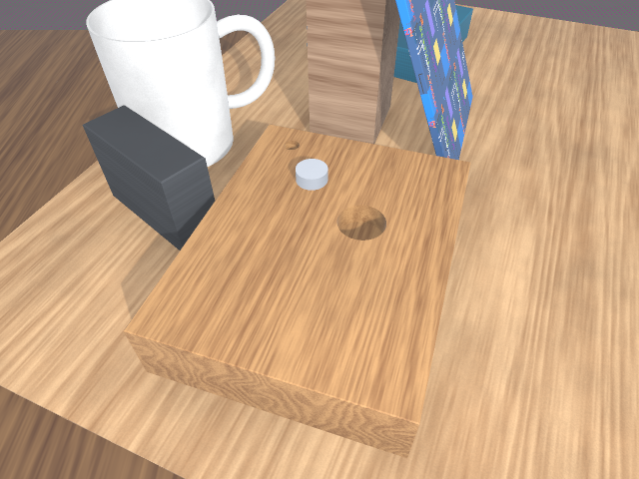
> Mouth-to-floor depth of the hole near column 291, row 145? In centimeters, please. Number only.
0.5
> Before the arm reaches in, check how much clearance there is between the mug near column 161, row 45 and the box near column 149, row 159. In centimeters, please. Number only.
0.5
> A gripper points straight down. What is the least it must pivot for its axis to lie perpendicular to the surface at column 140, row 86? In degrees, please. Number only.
89
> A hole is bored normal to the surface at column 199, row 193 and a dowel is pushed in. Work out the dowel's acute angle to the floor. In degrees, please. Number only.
0
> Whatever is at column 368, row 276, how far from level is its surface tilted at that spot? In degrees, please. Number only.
0
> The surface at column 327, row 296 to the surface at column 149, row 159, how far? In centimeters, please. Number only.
12.6
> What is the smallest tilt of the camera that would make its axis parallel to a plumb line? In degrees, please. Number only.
43
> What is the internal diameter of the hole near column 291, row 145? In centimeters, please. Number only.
1.0
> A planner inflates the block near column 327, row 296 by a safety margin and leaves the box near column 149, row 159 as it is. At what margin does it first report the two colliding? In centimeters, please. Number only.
0.8
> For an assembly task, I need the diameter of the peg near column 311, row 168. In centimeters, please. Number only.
1.9
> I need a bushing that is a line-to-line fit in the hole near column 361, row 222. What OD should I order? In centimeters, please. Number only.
2.6
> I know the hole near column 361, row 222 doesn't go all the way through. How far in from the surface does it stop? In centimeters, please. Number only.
1.3
